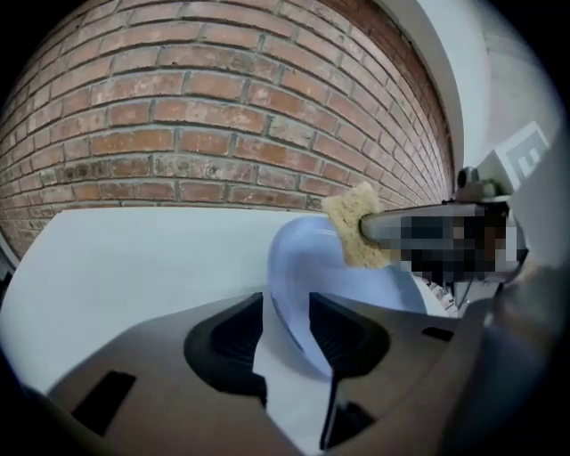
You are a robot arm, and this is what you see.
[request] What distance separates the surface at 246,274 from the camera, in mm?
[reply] It's roughly 159 millimetres from the lens.
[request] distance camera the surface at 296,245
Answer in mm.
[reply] The surface at 296,245 sits about 184 millimetres away.
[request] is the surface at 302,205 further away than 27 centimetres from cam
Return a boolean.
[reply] true
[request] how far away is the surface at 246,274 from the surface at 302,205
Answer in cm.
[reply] I get 32.1 centimetres.
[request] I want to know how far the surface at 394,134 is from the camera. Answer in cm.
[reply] About 36.2 centimetres.
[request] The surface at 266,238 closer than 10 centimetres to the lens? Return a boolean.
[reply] false
